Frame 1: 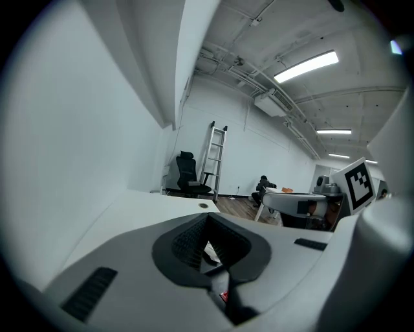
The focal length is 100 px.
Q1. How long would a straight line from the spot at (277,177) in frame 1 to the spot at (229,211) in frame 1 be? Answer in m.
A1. Around 2.74 m

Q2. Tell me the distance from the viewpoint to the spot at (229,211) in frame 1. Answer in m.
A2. Around 2.12 m

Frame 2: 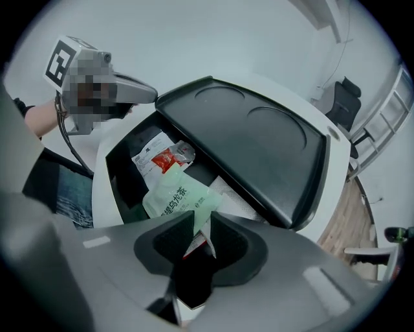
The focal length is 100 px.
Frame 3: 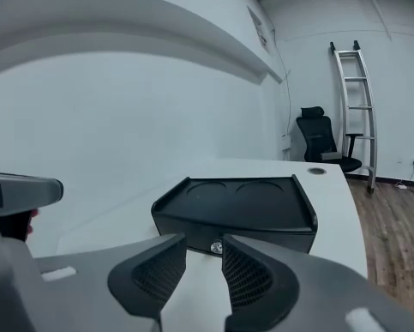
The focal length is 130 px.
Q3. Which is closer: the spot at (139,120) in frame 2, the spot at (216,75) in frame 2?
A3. The spot at (139,120) in frame 2

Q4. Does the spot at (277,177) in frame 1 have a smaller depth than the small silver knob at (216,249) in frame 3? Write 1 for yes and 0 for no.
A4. 0

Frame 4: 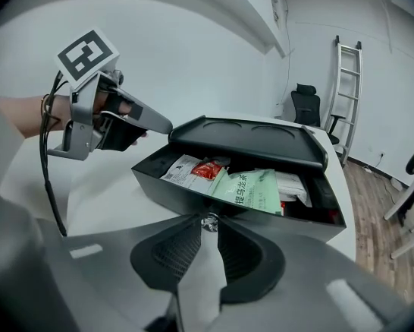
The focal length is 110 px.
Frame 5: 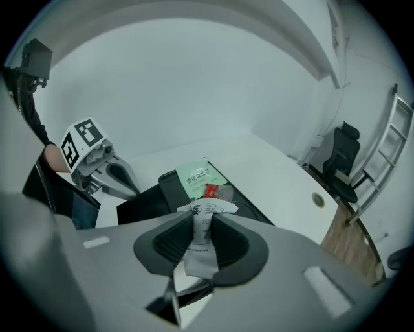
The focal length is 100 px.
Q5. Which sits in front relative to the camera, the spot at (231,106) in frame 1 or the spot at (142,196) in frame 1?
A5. The spot at (142,196) in frame 1

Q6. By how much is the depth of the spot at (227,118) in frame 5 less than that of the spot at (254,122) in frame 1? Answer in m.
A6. 2.30 m

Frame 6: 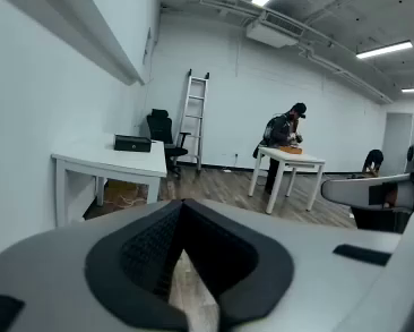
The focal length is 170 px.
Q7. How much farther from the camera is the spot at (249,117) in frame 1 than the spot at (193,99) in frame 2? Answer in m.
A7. 2.55 m

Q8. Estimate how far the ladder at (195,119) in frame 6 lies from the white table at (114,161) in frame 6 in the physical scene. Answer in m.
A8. Around 2.64 m

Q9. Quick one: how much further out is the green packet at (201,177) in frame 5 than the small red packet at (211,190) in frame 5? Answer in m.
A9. Around 0.03 m

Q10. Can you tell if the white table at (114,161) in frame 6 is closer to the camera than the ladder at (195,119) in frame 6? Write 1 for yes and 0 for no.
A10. 1

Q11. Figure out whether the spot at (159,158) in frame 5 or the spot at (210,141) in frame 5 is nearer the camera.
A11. The spot at (159,158) in frame 5

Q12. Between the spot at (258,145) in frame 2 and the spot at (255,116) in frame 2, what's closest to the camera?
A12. The spot at (258,145) in frame 2

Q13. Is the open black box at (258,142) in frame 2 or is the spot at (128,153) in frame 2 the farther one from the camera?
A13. The spot at (128,153) in frame 2

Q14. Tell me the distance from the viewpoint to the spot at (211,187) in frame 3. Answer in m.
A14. Around 0.26 m

